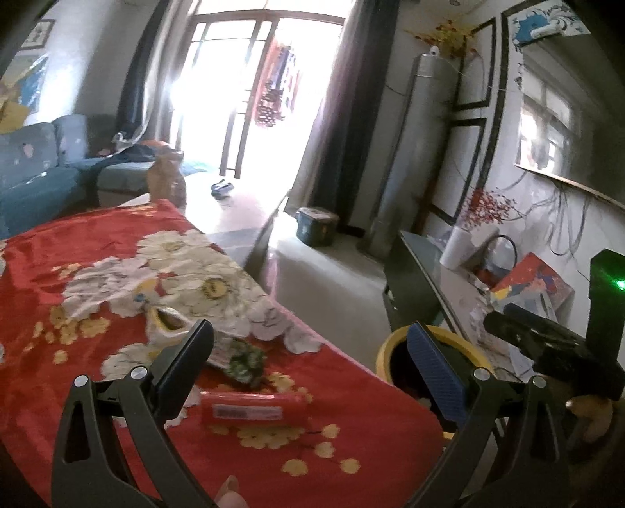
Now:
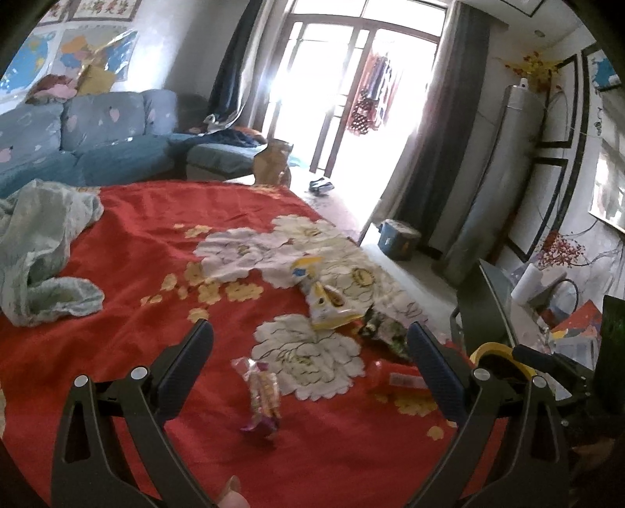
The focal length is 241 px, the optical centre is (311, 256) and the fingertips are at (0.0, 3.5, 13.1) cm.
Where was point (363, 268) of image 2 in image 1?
[219, 277]
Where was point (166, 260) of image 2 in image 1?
[37, 308]
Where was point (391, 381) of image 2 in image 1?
[217, 413]
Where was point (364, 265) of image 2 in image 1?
[220, 273]
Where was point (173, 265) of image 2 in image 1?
[41, 312]
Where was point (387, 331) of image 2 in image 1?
[223, 352]
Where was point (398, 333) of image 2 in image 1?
[240, 352]
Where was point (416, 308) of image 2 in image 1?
[277, 313]
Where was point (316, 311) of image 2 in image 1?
[150, 338]
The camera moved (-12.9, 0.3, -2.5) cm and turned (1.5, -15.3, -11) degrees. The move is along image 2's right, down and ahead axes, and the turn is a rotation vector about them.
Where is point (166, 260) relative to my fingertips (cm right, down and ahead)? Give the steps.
Match in image 1: (37, 308)
Lens distortion: too large to triangulate
Estimated depth ≈ 24.8 cm
Right of the camera ≈ -17.1 cm
Down from the camera ≈ 0.5 cm
From the fingertips = (right, down, depth) − fingertips = (-17.1, 0.5, 24.8) − (0.0, 3.5, 13.1) = (-17.1, -3.0, 11.7) cm
Would the fingertips close on that exact spot? no
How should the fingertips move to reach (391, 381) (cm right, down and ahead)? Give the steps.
Match in image 1: (217, 413)
Lens distortion: too large to triangulate
Estimated depth ≈ 18.8 cm
Right of the camera ≈ 7.3 cm
Down from the camera ≈ 11.3 cm
From the fingertips = (right, down, depth) − fingertips = (7.3, 11.3, 18.8) − (0.0, 3.5, 13.1) = (7.3, 7.8, 5.7) cm
Would the fingertips close on that exact spot? no
